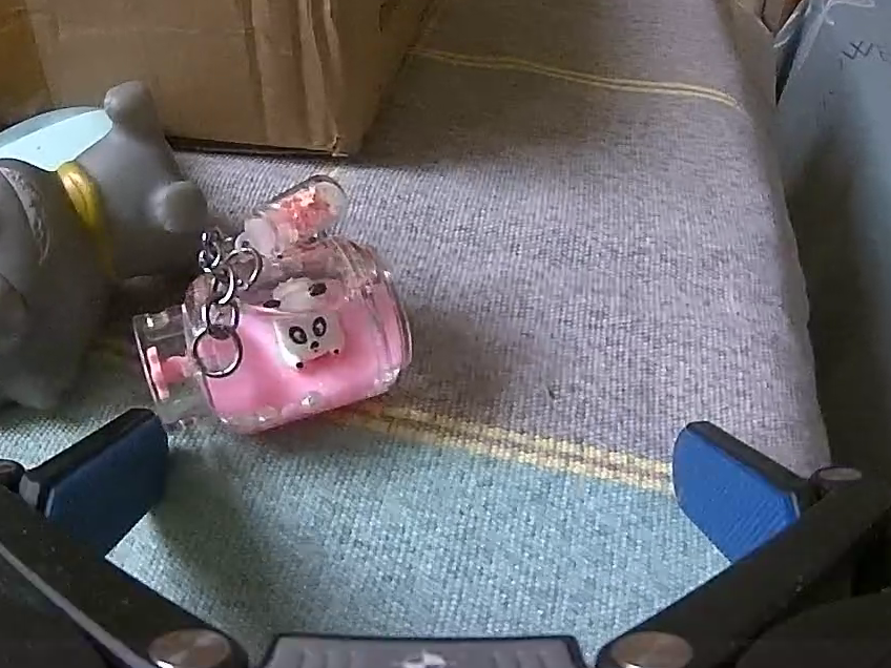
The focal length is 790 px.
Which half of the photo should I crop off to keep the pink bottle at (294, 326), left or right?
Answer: Right.
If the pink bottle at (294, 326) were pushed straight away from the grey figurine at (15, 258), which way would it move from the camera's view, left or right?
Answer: Right.
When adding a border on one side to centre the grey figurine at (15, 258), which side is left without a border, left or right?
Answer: Right.
